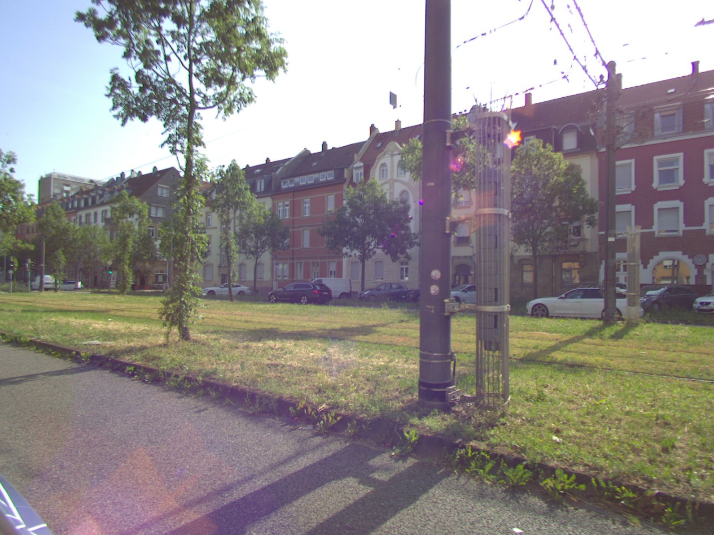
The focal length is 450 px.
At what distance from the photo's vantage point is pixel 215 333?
11.3m

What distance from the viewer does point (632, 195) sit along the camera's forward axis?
103 feet

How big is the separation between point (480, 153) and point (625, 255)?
32.2 metres

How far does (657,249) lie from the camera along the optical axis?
30.4m

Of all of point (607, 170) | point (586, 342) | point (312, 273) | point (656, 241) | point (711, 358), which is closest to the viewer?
point (711, 358)

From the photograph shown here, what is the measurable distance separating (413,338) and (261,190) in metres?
47.9

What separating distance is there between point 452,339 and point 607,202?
764 cm

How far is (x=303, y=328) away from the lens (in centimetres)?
1335

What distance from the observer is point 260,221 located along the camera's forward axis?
40.5 metres

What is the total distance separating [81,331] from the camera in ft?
37.4

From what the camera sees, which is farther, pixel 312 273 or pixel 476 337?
pixel 312 273

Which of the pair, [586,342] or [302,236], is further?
[302,236]

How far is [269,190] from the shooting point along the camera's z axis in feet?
180

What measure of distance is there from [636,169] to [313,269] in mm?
31635

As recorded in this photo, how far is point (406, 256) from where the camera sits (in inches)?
1368

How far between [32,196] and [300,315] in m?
11.9

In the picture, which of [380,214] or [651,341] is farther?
[380,214]

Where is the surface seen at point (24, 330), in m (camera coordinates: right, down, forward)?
(-8.54, 1.58, 11.48)

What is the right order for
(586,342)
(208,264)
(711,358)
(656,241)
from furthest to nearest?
1. (208,264)
2. (656,241)
3. (586,342)
4. (711,358)

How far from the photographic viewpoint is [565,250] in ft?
108

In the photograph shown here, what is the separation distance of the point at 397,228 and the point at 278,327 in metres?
22.2

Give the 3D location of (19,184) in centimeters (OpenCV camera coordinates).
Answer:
(-1276, -305, 1690)

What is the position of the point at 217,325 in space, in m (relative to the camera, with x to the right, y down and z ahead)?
(-4.45, 1.80, 14.32)
